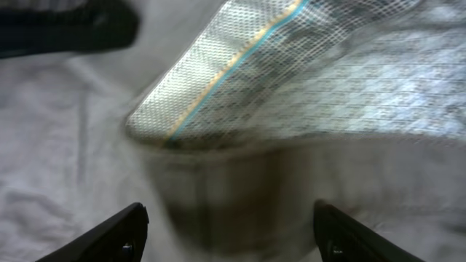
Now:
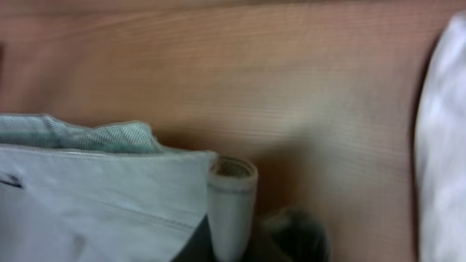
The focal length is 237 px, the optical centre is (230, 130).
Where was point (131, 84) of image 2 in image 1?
out of view
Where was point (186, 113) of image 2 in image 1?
out of view
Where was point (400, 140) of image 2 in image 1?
out of view
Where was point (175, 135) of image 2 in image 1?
out of view
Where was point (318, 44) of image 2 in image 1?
out of view
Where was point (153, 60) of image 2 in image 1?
out of view
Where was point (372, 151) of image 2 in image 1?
out of view
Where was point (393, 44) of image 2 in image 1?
out of view
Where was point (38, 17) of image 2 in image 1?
out of view
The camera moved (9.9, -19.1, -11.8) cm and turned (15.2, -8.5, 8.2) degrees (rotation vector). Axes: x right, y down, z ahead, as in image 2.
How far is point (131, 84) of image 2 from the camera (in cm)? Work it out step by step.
Same point in image 1: out of view, so can't triangulate
Estimated depth ~ 30.8 cm
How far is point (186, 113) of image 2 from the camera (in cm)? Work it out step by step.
Same point in image 1: out of view, so can't triangulate
Estimated depth ~ 27.9 cm
